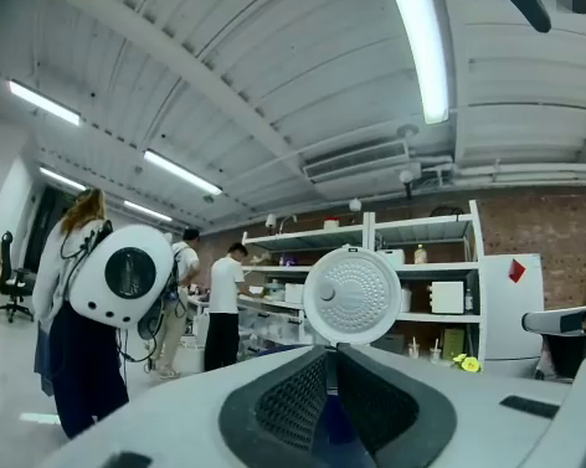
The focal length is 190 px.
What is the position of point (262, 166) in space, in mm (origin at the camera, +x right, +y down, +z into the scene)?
(-401, -860, 2398)

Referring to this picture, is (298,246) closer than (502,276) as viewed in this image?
No

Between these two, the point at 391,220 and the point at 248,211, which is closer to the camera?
the point at 391,220

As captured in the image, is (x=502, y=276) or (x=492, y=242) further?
(x=492, y=242)

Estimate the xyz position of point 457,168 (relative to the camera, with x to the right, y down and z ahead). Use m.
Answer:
(1.700, -0.761, 1.499)

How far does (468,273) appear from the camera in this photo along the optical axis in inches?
50.48

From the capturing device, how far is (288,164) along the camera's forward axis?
2325 mm

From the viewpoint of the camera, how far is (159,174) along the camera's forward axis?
3248 millimetres

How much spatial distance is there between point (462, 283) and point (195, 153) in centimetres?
352.1

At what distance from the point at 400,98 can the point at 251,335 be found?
300.8cm

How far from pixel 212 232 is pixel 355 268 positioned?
5203 mm

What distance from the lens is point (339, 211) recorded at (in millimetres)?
2711

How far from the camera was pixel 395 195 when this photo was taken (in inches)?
85.34

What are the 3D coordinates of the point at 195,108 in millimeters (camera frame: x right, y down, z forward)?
(-1124, -1403, 1875)

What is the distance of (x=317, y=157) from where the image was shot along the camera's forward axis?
239.9 centimetres

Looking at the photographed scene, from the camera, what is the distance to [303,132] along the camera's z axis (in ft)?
6.689

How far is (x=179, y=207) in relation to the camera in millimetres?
4693

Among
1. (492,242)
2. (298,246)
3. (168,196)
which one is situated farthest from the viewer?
(168,196)

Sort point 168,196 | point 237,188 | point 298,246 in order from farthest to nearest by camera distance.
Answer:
point 168,196, point 237,188, point 298,246

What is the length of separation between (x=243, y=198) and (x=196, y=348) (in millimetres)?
2781

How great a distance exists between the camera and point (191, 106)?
1.842m

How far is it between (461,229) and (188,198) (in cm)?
485.4

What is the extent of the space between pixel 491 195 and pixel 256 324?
129.20 inches
